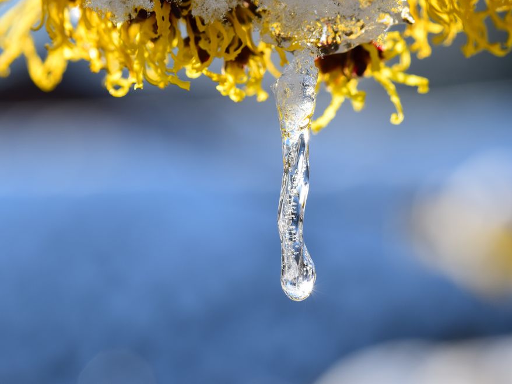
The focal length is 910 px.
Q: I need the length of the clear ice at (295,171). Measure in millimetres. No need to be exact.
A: 31 millimetres.
